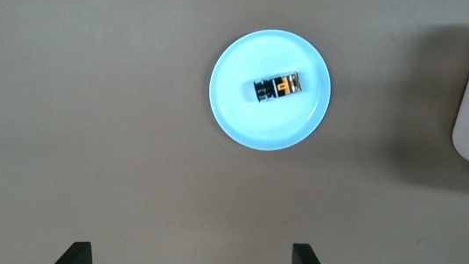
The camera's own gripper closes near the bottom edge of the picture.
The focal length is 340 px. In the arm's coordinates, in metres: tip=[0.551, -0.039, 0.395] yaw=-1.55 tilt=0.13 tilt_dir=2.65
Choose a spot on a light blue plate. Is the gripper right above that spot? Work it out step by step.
Light blue plate: pixel (274, 124)
Where the gripper would land: (222, 125)
Error right in the picture ≈ 0.083 m
Error up in the picture ≈ -0.003 m
Picture right, in the arm's axes = (cos(yaw), sin(yaw)) = (cos(-1.55), sin(-1.55)) = (0.021, -1.000)
Picture up, in the arm's axes = (-sin(yaw), cos(yaw)) = (1.000, 0.021)
Move = error right * picture right + error up * picture up = 0.083 * (0.021, -1.000) + (-0.003) * (1.000, 0.021) = (-0.001, -0.083) m
New position = tip + move = (0.551, -0.039) + (-0.001, -0.083) = (0.550, -0.122) m
Distance to move = sqrt((-0.001)^2 + (-0.083)^2) = 0.083 m
Lined up (within 0.02 m)? 0.083 >= 0.02, so no
